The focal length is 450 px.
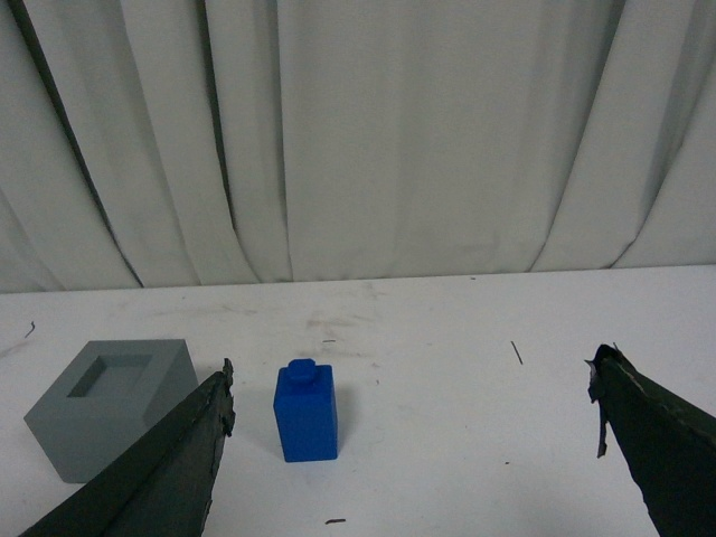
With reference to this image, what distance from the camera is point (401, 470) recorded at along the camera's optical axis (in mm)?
368

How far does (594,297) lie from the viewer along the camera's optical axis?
577 mm

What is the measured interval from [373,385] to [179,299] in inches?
12.20

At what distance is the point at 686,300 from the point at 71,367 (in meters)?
0.691

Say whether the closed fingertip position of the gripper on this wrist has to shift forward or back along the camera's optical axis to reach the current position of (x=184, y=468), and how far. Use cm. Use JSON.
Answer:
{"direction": "back", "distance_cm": 2.2}

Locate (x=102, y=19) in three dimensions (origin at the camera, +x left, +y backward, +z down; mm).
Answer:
(248, -428, -247)

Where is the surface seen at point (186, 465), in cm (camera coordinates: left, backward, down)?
(3.1, -7.9, 3.4)

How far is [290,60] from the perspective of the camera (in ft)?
1.446

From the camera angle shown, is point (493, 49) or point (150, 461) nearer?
point (150, 461)

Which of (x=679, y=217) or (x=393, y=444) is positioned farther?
(x=679, y=217)

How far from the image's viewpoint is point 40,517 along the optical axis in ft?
1.126

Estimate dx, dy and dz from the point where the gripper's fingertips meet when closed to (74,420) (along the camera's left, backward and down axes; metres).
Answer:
(0.217, -0.224, 0.085)

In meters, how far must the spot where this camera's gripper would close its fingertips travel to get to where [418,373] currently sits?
0.381

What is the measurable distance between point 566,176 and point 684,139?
133 millimetres

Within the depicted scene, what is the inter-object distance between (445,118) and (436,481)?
364 millimetres

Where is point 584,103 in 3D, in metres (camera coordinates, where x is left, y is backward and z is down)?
(-0.251, -0.490, -0.189)

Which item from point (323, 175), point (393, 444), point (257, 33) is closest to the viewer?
point (393, 444)

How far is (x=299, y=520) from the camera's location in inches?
13.14

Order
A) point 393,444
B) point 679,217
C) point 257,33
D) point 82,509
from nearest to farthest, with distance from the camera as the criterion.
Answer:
point 82,509, point 393,444, point 257,33, point 679,217

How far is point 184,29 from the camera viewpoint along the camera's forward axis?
0.419m

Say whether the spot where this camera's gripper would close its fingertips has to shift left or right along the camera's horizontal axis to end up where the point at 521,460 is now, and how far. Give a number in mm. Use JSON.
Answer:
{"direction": "right", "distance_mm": 130}

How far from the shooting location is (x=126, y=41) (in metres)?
0.441

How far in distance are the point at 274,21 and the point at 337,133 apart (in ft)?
0.406

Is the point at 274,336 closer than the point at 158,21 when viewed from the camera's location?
No

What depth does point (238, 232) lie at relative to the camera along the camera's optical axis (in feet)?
1.846

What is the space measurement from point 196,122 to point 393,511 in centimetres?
41.5

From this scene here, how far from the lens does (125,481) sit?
6.8cm
